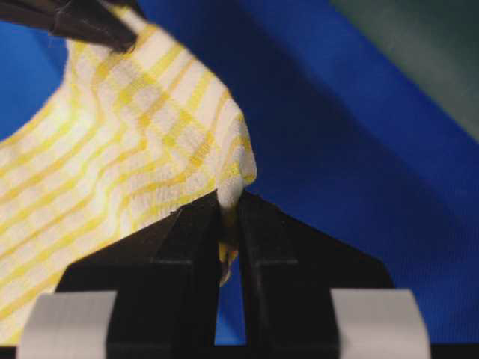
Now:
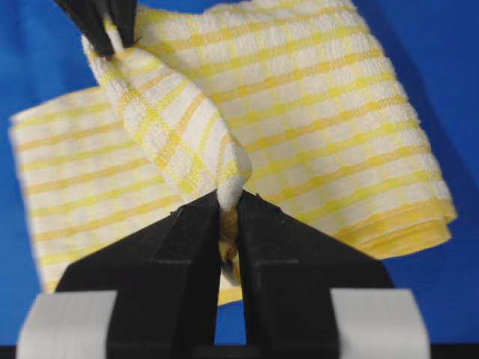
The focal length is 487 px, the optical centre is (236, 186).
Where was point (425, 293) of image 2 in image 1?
out of view
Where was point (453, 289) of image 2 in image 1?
out of view
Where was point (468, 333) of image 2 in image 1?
out of view
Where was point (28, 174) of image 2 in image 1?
out of view
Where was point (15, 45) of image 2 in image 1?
out of view
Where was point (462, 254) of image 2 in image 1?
out of view
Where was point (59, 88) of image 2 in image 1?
out of view
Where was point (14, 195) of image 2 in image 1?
out of view
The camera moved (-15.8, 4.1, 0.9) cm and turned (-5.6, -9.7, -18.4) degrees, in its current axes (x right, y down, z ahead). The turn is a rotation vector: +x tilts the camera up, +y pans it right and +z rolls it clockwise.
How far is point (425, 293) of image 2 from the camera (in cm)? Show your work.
Same point in image 1: out of view, so can't triangulate
Depth ≈ 21.8 cm
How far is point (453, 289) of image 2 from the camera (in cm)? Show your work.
Same point in image 1: out of view, so can't triangulate
Depth ≈ 21.6 cm
